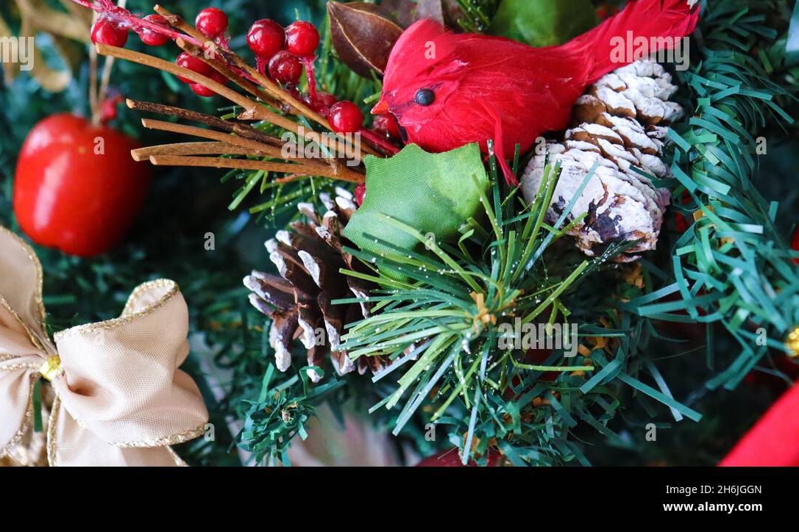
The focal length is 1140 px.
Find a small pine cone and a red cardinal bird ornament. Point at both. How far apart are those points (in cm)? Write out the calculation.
Small pine cone: at (618, 153), depth: about 33.2 cm
Red cardinal bird ornament: at (521, 73), depth: about 33.8 cm
Gap in the image plane: about 3.6 cm
Depth gap = 33.8 - 33.2 = 0.6 cm
Straight-line distance = sqrt(gap in the image plane^2 + depth gap^2) = sqrt(3.6^2 + 0.6^2) = 3.6 cm
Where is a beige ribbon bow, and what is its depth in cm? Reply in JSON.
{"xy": [15, 350], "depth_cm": 36.7}
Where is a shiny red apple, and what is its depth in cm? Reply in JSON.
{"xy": [78, 184], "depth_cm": 42.7}
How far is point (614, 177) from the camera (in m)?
0.33
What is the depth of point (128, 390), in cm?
34.5
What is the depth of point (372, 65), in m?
0.36
